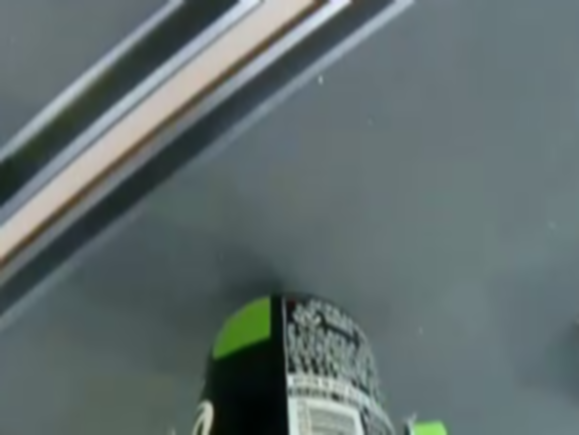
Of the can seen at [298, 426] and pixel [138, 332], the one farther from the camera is pixel [138, 332].
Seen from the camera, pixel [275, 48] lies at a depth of 21 centimetres.
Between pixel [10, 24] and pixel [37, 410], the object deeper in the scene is pixel [37, 410].
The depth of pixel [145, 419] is 24 centimetres.
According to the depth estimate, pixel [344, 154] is 22 centimetres from the camera.
